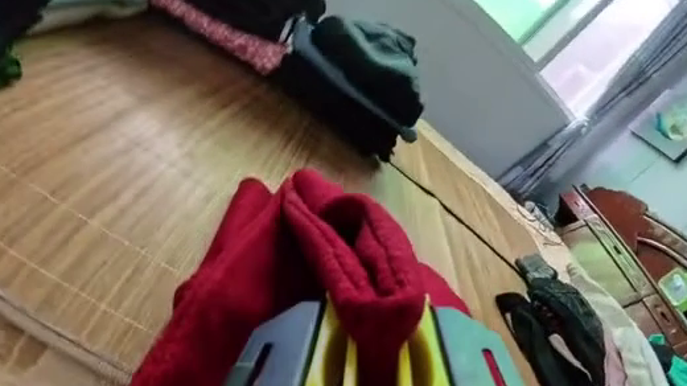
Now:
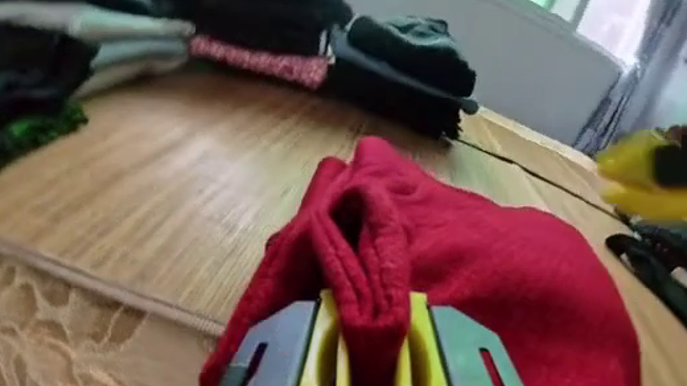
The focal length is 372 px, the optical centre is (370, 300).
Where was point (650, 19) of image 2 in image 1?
[614, 84]
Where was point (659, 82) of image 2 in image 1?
[600, 144]
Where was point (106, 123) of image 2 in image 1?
[41, 81]
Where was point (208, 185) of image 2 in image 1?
[128, 187]
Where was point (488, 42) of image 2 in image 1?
[449, 61]
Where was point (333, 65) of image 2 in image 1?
[289, 55]
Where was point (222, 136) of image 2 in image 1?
[156, 120]
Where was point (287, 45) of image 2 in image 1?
[249, 23]
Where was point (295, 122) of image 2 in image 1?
[233, 113]
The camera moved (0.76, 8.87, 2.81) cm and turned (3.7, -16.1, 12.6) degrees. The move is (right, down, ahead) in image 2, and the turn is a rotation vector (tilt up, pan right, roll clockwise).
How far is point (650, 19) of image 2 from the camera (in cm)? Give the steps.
In image 1: (614, 84)
Lens distortion: too large to triangulate
Depth by eye ≈ 197.0 cm
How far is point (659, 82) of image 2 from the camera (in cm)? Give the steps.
In image 1: (600, 144)
Lens distortion: too large to triangulate
Depth by eye ≈ 225.4 cm
